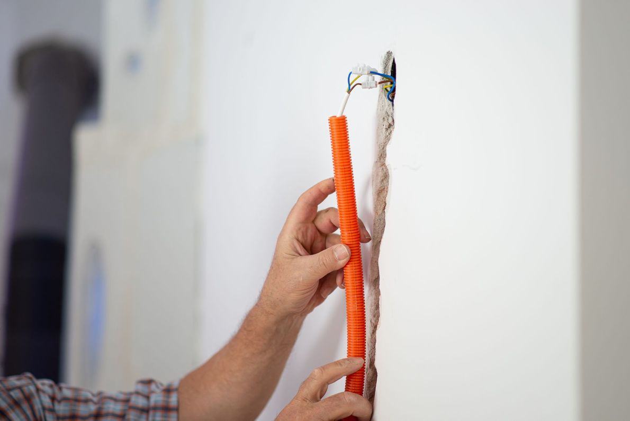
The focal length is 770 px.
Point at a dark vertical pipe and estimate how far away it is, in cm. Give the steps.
Location: (42, 206)
Edges: (29, 370), (57, 47)
Size in the image = √((57 − 29)² + (370 − 47)²) = 324 px
Real size ≈ 60.0 cm
Distance = focal length × real size / size in the image = 770 × 60.0 / 324 = 142.6 cm
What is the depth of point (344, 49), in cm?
68.8
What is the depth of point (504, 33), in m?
0.50
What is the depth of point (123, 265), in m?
1.25
